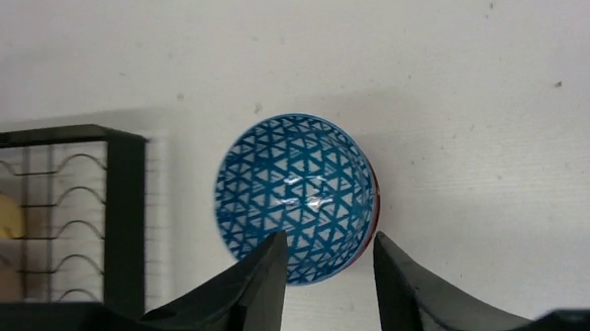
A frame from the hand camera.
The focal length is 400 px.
If the robot's other arm moved the tan plate at (12,216) into line with this gripper, toward which side of the image would it move it?
right
Is the dish rack at (75,179) located left or right of the gripper in the camera view?
left
